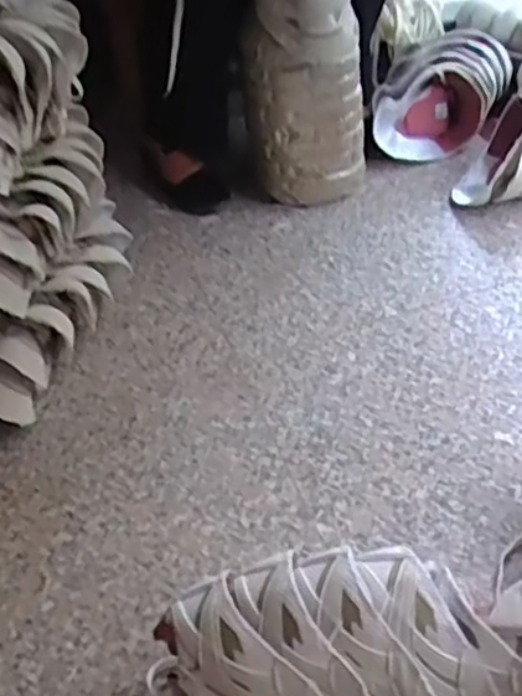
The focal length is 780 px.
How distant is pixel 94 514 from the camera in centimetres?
90.3

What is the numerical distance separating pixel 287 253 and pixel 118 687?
70.8 centimetres

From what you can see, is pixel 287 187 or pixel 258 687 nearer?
pixel 258 687

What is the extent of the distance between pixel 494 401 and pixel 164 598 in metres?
0.45

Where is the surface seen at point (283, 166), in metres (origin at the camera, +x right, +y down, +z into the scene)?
(0.038, -0.306, 1.319)

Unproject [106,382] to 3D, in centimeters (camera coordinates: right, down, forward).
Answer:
(-20.7, 4.6, 106.7)

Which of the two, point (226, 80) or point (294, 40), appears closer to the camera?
point (294, 40)

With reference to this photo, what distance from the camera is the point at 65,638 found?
0.79 meters

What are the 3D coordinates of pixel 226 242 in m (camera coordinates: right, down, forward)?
(-0.057, -0.175, 1.301)

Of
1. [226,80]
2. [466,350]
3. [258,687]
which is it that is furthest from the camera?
[226,80]

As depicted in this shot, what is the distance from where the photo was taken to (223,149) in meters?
1.39

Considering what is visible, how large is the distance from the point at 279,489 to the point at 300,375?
187 mm

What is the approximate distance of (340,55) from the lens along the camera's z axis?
3.991 feet

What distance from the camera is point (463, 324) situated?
1076 mm

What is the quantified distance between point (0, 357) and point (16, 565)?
25.3 centimetres

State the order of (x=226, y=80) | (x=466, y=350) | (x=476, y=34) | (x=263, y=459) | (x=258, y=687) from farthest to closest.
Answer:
(x=476, y=34) → (x=226, y=80) → (x=466, y=350) → (x=263, y=459) → (x=258, y=687)

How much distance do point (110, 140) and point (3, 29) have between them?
542mm

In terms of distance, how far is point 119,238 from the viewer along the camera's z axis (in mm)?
1187

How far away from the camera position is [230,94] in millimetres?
1328

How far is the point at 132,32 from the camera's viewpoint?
1409mm

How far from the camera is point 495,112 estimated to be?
4.880ft

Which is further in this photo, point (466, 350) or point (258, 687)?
point (466, 350)

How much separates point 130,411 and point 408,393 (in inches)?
14.01
